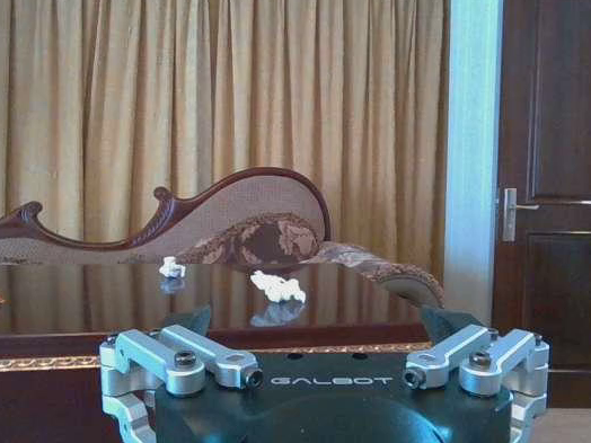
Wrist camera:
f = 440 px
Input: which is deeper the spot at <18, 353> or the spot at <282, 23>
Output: The spot at <282, 23> is the farther one.
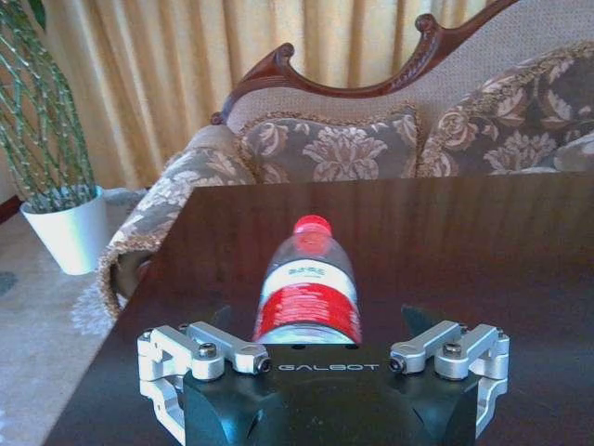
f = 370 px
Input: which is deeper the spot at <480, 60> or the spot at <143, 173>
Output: The spot at <143, 173> is the farther one.
